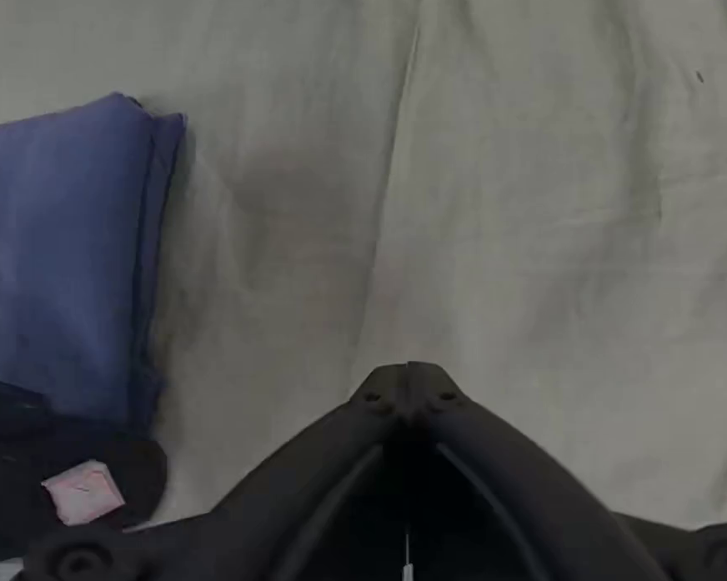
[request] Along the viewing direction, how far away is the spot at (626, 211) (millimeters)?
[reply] 157 mm
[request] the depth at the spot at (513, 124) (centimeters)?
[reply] 17.4 cm
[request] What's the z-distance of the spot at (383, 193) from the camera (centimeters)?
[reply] 18.2 cm
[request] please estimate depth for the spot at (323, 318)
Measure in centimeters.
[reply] 17.9 cm
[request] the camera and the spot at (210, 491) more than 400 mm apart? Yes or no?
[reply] No
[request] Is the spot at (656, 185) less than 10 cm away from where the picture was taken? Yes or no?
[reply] No
